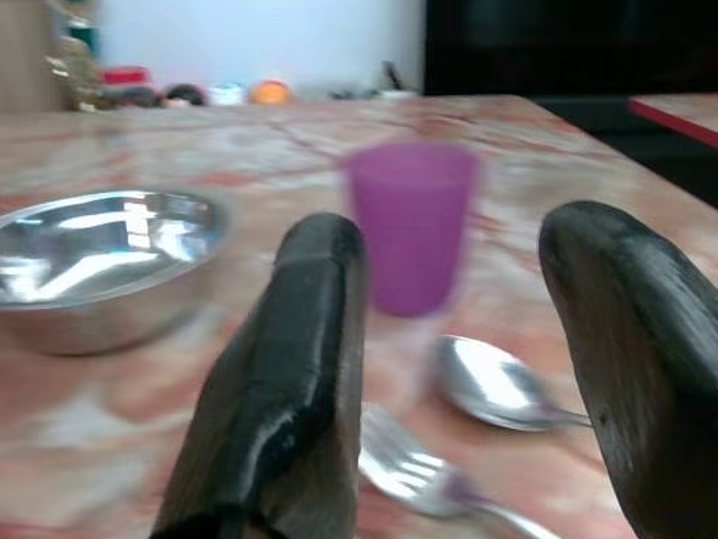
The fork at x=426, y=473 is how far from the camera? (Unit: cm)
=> The fork at x=426, y=473 sits about 20.7 cm away.
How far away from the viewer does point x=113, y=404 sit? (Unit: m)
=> Looks like 0.254 m.
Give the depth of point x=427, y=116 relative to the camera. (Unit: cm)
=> 80.4 cm or so.
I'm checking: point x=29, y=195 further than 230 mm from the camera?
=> yes
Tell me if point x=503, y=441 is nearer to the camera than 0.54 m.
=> yes
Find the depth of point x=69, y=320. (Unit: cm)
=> Close to 26.6 cm.
